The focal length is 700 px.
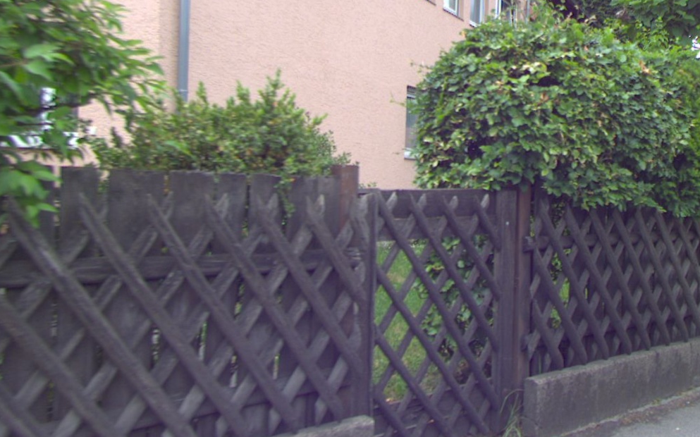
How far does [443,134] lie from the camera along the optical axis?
3901 millimetres

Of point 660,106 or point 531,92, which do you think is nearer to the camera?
point 531,92

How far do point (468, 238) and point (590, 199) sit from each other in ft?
2.28

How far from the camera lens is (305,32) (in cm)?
877

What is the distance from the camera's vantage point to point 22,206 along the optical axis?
2.19 m

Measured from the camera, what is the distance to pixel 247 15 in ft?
25.6

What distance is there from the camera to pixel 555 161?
3.79m

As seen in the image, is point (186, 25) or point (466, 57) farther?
point (186, 25)

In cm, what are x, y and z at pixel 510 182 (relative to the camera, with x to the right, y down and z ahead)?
(82, -17, 349)

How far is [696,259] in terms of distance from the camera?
4.39 m

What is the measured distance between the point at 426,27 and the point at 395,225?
30.1 feet

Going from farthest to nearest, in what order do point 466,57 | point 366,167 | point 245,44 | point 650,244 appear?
1. point 245,44
2. point 650,244
3. point 466,57
4. point 366,167

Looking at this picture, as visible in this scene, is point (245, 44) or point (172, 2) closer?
point (172, 2)

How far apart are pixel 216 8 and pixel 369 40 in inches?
126

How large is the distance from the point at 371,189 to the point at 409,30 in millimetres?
8735

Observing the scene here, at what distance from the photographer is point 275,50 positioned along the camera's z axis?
327 inches

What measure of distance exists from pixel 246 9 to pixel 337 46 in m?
1.86

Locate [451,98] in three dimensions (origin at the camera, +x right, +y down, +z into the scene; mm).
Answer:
(564, -642, 3811)

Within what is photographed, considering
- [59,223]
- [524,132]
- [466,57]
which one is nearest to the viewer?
[59,223]

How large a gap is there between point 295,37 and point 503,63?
5.29 meters

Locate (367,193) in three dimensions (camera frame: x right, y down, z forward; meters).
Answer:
(0.08, -0.10, 2.87)

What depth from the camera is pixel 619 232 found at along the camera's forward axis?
3936 mm

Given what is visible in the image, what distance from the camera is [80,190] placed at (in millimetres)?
2301
